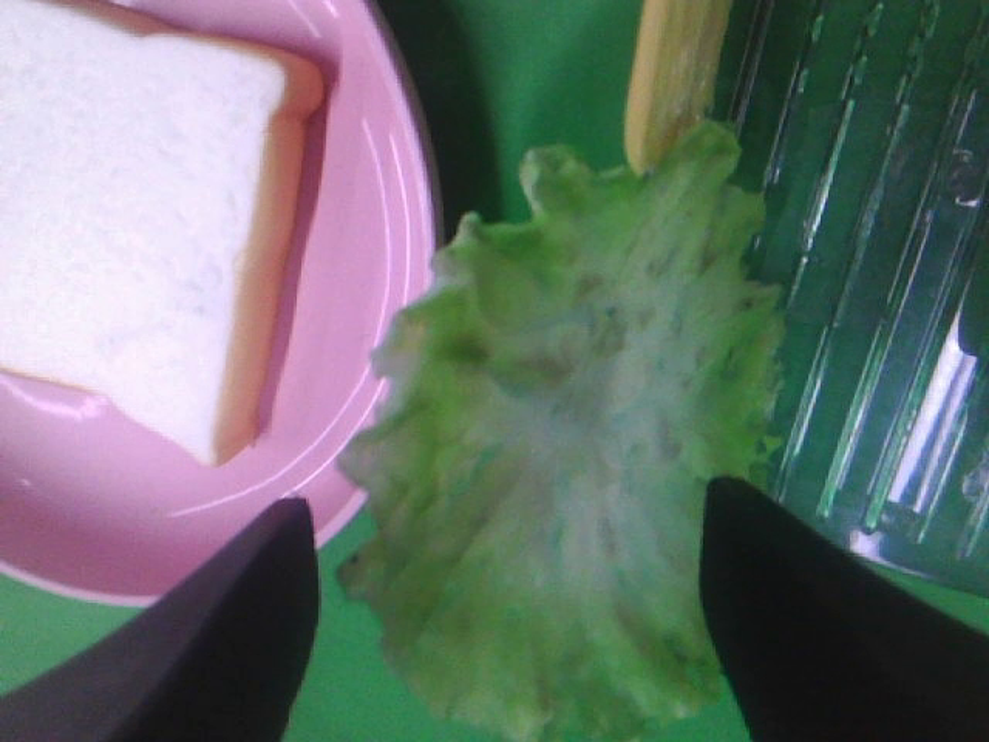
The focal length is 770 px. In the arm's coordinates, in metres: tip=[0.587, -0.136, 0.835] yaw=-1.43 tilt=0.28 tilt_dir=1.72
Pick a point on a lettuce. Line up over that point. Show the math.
Lettuce: pixel (572, 462)
Going straight down, the gripper lands at: (519, 493)
Gap right in the image ≈ 0.008 m
Gap up in the image ≈ 0.001 m
Image right, in the arm's axes = (cos(yaw), sin(yaw)) = (cos(-1.43), sin(-1.43)) = (0.140, -0.990)
Image up, in the arm's axes = (-sin(yaw), cos(yaw)) = (0.990, 0.140)
Move = gap right * image right + gap up * image up = 0.008 * (0.140, -0.990) + 0.001 * (0.990, 0.140) = (0.002, -0.008) m
New position = tip + move = (0.587, -0.136) + (0.002, -0.008) = (0.589, -0.144) m
Distance to move = sqrt(0.002^2 + (-0.008)^2) = 0.008 m
Lined up to begin with (within 0.02 m)? 0.008 < 0.02, so yes
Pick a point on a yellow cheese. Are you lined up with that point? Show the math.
Yellow cheese: pixel (672, 70)
Going straight down, the gripper lands at: (519, 493)
Gap right in the image ≈ 0.019 m
Gap up in the image ≈ 0.069 m
Image right, in the arm's axes = (cos(yaw), sin(yaw)) = (cos(-1.43), sin(-1.43)) = (0.140, -0.990)
Image up, in the arm's axes = (-sin(yaw), cos(yaw)) = (0.990, 0.140)
Move = gap right * image right + gap up * image up = 0.019 * (0.140, -0.990) + 0.069 * (0.990, 0.140) = (0.071, -0.009) m
New position = tip + move = (0.587, -0.136) + (0.071, -0.009) = (0.658, -0.145) m
Distance to move = sqrt(0.071^2 + (-0.009)^2) = 0.072 m
Lined up (within 0.02 m)? 0.072 >= 0.02, so no
